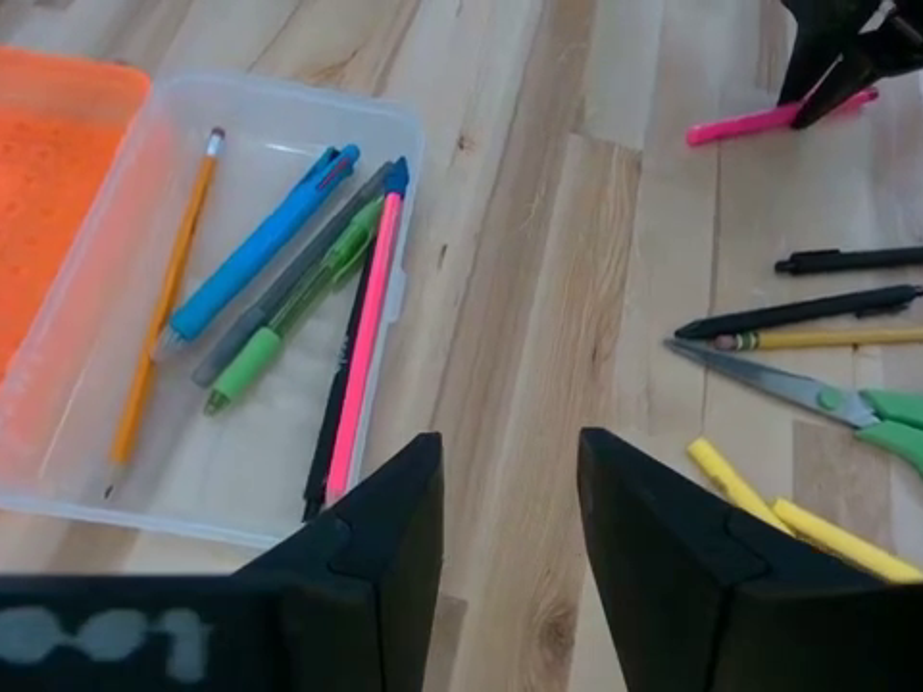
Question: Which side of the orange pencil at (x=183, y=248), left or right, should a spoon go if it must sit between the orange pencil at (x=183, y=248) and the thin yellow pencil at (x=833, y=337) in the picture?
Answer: right

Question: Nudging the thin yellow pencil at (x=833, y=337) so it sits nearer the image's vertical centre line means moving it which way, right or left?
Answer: left

